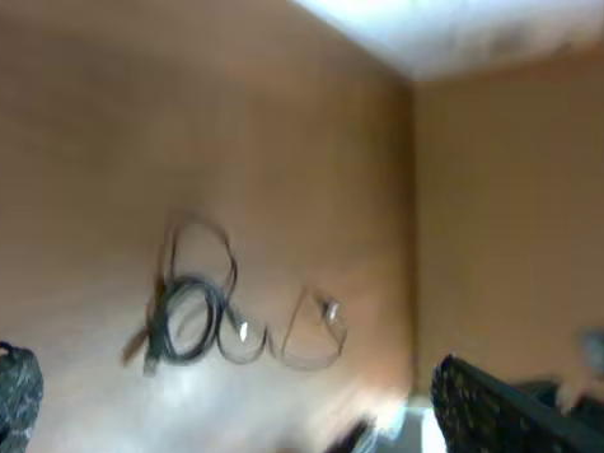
quick check: the coil located at (x=192, y=313) left or right of the tool tip
left
How far should I advance the hand so its fingertips are level with the coil located at (x=192, y=313) (mm)?
292
